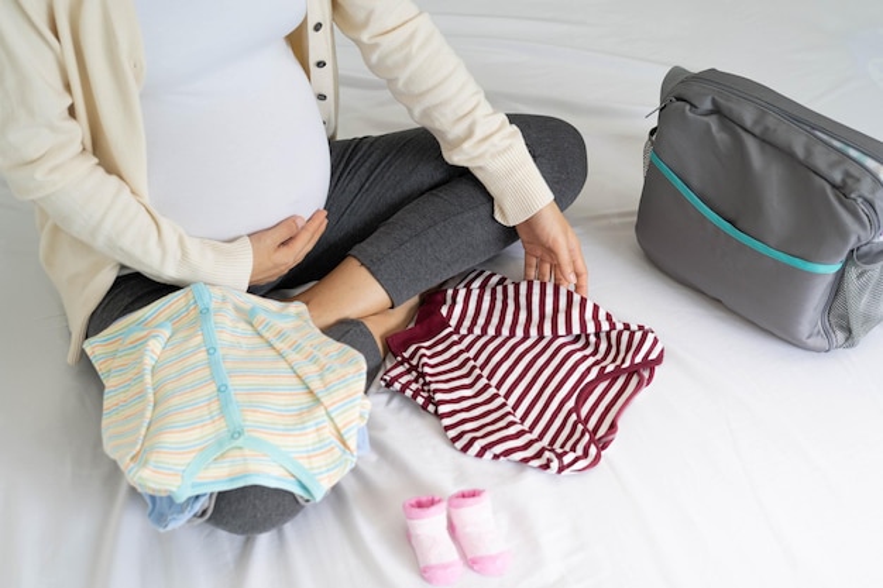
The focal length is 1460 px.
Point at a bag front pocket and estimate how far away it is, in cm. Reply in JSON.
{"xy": [732, 261], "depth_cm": 160.1}
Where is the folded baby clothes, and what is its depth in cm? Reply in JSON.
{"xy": [229, 396], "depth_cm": 137.8}
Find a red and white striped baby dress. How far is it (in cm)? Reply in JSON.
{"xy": [522, 370], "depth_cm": 156.5}
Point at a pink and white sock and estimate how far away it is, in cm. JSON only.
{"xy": [477, 532], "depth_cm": 138.0}
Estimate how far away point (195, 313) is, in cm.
144.8
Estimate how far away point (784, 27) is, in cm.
217.6
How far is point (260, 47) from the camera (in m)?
1.503
